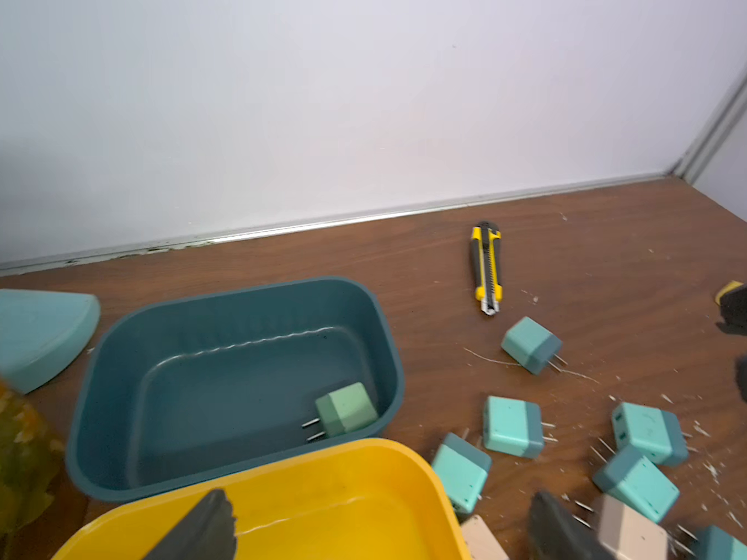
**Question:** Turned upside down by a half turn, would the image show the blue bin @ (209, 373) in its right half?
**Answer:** Yes

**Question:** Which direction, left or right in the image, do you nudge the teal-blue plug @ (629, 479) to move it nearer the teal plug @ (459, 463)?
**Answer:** Left

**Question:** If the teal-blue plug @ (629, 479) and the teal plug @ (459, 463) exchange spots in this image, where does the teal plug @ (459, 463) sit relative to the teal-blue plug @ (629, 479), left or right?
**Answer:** Right

